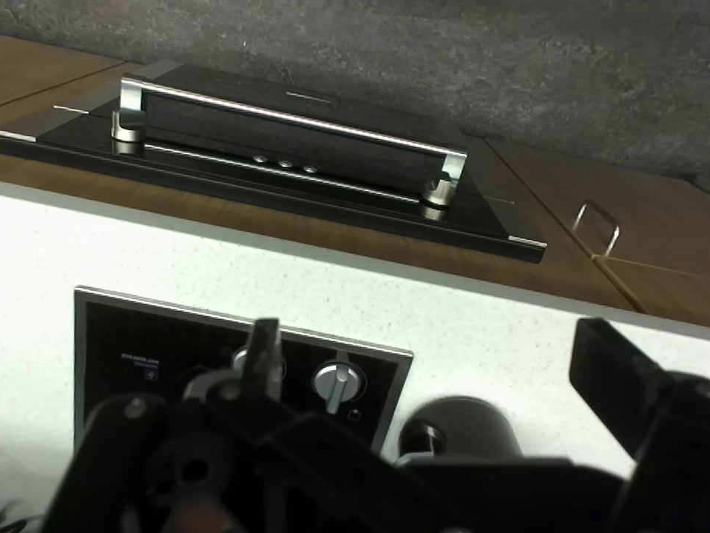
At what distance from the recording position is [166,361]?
49.2 cm

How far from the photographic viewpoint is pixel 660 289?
0.600 m

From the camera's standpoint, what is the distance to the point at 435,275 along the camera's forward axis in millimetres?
470

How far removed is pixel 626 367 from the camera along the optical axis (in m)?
0.135

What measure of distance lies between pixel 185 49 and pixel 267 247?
2.809 ft

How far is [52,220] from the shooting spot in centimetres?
43.7

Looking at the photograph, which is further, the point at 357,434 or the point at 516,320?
the point at 357,434

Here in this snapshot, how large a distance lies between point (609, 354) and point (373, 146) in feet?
1.682

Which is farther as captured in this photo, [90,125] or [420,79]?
[420,79]

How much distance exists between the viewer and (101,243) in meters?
0.446

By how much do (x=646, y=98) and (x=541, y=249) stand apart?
77.9 cm

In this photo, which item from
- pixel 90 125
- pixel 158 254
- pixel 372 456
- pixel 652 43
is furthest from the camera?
pixel 652 43

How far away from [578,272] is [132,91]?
1.736ft

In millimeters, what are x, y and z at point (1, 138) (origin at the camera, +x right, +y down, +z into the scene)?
(-373, -136, 550)

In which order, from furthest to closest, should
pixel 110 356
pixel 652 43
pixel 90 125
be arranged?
pixel 652 43 → pixel 90 125 → pixel 110 356

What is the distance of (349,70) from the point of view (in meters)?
1.141

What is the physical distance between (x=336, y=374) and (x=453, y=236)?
0.673 ft

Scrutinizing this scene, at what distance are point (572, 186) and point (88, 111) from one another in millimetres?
755

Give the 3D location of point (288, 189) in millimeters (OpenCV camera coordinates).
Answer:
(-74, -84, 592)

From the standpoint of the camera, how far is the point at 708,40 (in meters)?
1.122

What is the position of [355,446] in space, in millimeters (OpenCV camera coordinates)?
(0, 30, 92)

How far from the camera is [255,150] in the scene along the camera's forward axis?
0.650m
